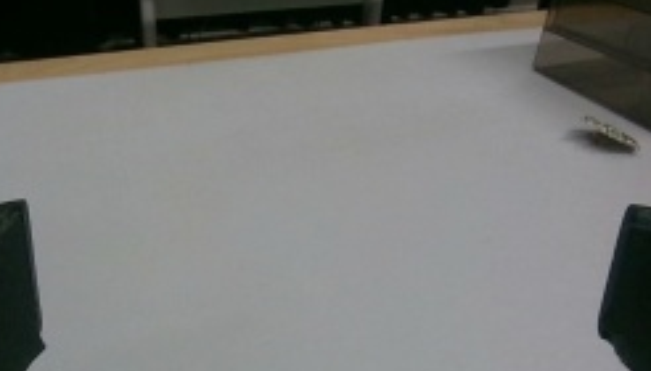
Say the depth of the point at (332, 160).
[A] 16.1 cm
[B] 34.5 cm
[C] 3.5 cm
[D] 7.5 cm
B
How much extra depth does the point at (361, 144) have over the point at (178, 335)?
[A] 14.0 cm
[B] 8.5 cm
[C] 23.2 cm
A
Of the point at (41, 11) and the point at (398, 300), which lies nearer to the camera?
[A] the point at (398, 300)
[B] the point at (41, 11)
A
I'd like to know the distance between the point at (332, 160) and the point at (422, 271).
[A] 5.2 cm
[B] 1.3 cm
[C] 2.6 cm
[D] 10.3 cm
D
